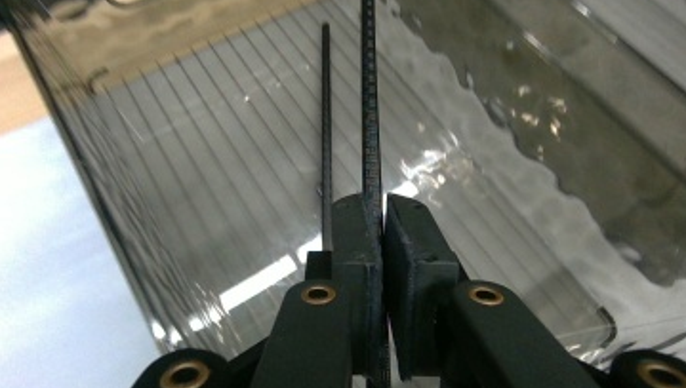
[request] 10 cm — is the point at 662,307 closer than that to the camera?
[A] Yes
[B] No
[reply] [B]
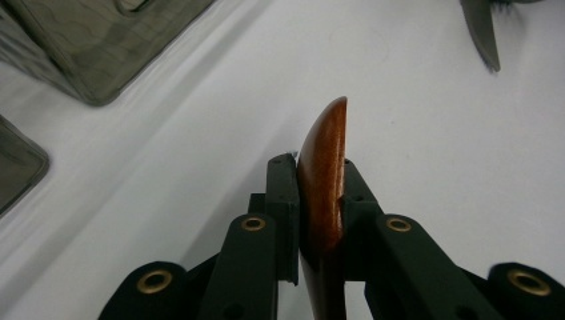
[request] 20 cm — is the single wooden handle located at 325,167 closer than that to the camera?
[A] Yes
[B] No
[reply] [A]
